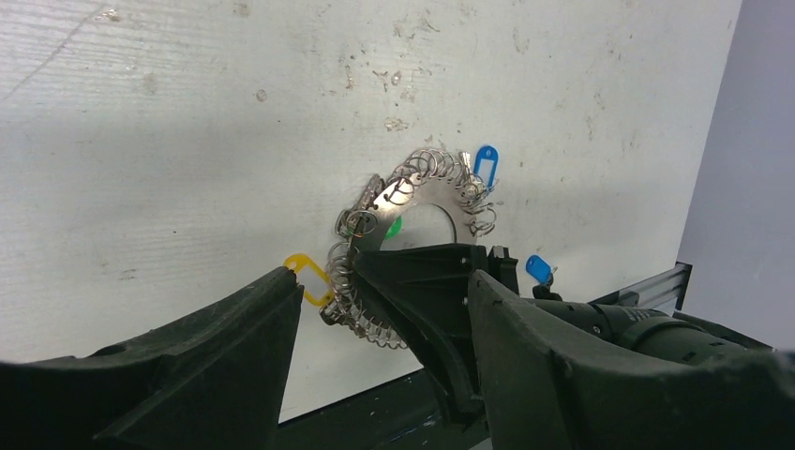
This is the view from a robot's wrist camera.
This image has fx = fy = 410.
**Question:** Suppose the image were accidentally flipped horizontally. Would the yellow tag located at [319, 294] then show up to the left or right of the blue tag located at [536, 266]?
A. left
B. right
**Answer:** B. right

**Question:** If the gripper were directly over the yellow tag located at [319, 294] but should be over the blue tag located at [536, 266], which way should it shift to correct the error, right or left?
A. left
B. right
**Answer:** B. right

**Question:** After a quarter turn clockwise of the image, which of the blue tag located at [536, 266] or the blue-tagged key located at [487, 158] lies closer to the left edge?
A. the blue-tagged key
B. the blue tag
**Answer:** B. the blue tag

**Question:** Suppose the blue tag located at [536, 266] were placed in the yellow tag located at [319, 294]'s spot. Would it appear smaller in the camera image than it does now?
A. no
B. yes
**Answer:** A. no

